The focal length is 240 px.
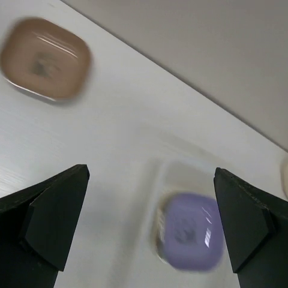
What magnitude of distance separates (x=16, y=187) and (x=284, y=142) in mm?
690

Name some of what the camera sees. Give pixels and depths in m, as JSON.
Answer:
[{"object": "brown plate", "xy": [46, 58], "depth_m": 0.465}]

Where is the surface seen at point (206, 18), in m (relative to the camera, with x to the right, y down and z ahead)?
(0.111, -0.221, 0.409)

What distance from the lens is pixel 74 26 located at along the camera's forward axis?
1.653 ft

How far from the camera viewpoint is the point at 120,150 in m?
0.492

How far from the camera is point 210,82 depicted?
555mm

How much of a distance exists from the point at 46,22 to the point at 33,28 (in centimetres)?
2.6

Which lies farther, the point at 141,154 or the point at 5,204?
the point at 141,154

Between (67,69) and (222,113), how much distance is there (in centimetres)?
40.0

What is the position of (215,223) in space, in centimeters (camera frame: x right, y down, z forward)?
(15.2, 16.7, 48.8)

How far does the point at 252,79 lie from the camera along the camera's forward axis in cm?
49.4

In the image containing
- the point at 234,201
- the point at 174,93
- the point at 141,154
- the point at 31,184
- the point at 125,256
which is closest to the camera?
the point at 234,201

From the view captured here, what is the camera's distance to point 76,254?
16.60 inches

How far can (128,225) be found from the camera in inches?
18.45

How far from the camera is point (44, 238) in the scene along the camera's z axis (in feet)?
0.325

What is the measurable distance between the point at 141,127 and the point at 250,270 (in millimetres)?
445

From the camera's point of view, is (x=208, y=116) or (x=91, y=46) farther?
(x=208, y=116)

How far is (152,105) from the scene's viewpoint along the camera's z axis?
0.543m
